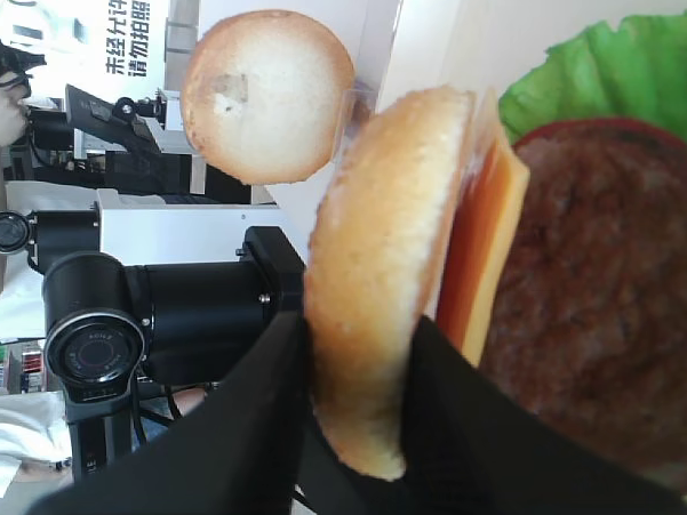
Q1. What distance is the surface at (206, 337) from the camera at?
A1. 43cm

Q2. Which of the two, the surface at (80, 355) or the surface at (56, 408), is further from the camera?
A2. the surface at (56, 408)

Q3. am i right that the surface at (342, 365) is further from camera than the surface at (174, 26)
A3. nope

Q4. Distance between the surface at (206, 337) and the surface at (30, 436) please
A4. 289cm

